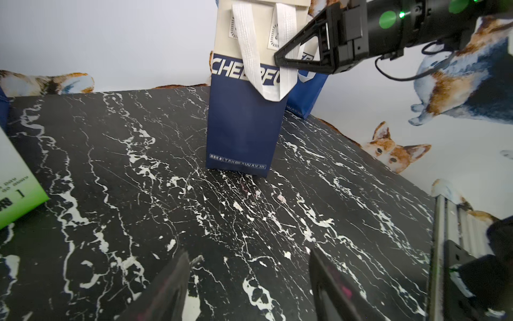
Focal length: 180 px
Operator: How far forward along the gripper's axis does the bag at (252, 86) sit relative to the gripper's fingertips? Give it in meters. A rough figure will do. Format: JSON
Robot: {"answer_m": 0.21}
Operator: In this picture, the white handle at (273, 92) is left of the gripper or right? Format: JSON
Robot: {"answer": "right"}
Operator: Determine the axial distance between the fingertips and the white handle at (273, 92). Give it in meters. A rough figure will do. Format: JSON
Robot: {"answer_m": 0.21}
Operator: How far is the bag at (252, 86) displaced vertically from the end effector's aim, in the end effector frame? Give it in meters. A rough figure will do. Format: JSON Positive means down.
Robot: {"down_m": -0.06}
